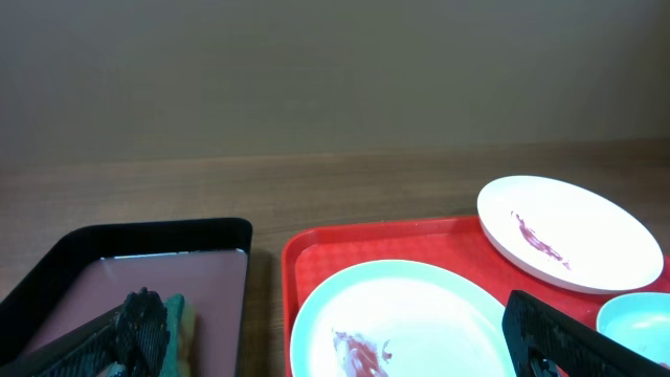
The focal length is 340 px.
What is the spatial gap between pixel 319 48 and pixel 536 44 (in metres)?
0.38

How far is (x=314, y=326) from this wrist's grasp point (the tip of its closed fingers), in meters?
0.20

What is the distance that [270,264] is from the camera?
359 millimetres

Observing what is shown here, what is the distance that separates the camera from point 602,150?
0.67 metres

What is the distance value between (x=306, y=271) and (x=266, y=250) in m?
0.06

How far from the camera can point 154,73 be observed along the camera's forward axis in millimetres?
502

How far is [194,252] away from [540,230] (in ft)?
1.30

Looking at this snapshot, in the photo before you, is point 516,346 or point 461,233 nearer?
point 516,346

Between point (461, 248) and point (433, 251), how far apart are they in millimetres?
33

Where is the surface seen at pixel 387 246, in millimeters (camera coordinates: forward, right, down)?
(384, 58, 64)

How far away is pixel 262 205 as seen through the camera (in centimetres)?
45.7

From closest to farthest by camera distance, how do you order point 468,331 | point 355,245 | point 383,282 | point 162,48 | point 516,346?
point 516,346
point 468,331
point 383,282
point 355,245
point 162,48

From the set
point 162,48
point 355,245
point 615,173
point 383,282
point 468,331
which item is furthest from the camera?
point 615,173

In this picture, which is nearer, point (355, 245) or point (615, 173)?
point (355, 245)

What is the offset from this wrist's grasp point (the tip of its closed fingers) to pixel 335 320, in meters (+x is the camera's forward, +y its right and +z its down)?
(0.198, 0.001, 0.080)

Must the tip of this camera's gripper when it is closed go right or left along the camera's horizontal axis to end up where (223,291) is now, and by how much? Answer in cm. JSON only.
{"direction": "left", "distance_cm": 10.5}

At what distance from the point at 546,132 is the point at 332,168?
0.46 metres

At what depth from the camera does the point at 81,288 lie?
31.9cm

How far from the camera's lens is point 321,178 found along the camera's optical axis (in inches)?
20.77

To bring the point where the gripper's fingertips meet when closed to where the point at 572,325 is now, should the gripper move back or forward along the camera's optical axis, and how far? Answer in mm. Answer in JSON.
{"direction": "back", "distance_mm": 23}

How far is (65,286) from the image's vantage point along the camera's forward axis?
0.32 metres

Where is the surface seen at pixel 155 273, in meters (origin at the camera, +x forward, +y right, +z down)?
(0.337, -0.180, 0.084)

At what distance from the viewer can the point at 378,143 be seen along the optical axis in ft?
2.06

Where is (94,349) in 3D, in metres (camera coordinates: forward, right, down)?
(0.069, -0.049, 0.033)

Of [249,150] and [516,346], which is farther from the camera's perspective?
[249,150]

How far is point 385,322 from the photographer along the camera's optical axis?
0.29m

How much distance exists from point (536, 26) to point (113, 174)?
2.412 feet
